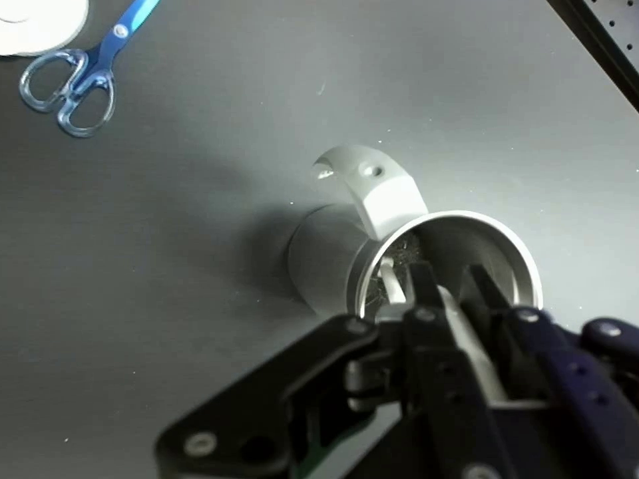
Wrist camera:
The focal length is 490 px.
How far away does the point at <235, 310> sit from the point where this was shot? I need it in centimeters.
42.4
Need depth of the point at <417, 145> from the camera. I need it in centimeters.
44.0
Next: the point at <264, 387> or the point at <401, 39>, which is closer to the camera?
point at <264, 387>
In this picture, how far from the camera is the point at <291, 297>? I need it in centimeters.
43.1
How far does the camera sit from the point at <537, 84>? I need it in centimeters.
45.5
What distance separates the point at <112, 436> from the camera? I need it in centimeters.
41.5
